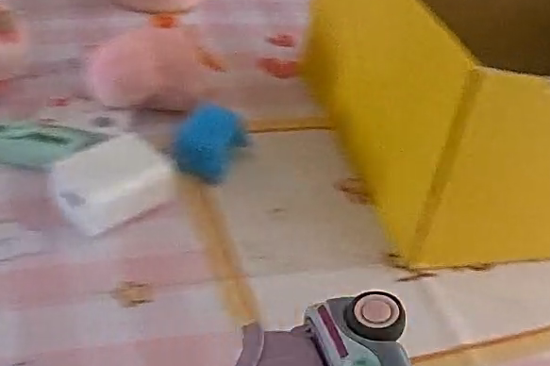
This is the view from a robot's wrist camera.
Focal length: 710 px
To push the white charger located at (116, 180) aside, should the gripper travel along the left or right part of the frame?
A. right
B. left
B. left
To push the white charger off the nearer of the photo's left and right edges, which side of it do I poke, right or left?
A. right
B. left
A. right
